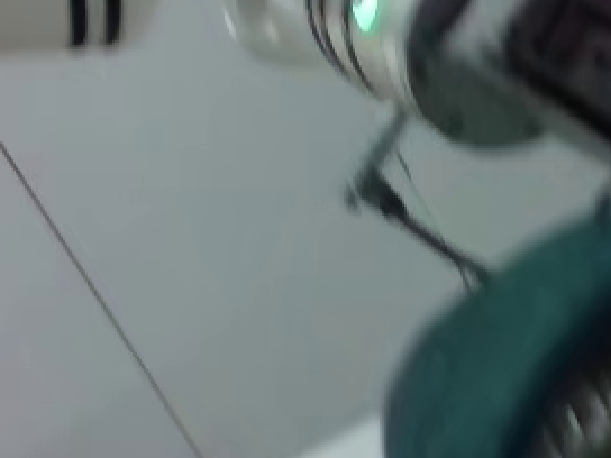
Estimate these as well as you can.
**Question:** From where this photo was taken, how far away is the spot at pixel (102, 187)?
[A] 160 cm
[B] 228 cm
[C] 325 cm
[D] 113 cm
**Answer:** A

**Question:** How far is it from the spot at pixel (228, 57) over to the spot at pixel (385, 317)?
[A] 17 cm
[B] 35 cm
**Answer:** B

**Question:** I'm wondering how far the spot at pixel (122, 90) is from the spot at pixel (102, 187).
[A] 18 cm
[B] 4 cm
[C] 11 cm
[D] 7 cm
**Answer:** C

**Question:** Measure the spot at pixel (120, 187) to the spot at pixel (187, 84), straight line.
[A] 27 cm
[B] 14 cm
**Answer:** B

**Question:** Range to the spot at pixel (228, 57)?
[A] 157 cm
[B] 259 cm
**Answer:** A

